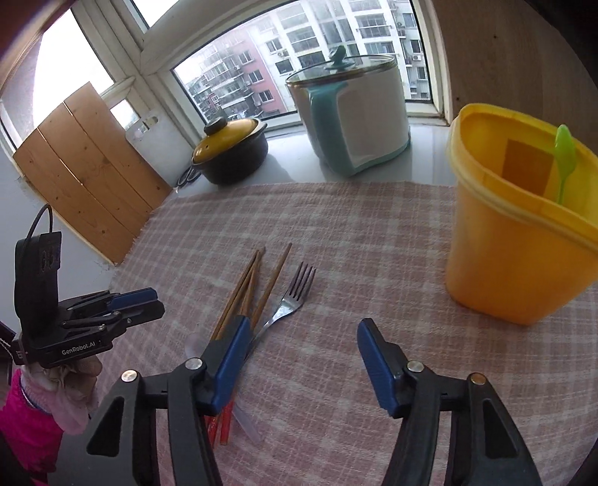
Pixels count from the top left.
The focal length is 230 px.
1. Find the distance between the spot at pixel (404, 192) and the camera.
26.4 cm.
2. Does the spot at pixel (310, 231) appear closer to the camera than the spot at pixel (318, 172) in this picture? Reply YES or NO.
YES.
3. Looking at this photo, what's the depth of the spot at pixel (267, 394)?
19.1 cm.
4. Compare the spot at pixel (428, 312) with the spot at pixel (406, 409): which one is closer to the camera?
The spot at pixel (406, 409).
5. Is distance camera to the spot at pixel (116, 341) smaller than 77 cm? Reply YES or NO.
YES.
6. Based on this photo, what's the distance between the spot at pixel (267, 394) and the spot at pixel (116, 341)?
34.7 cm.
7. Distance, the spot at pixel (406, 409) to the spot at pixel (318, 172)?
35.2 cm.
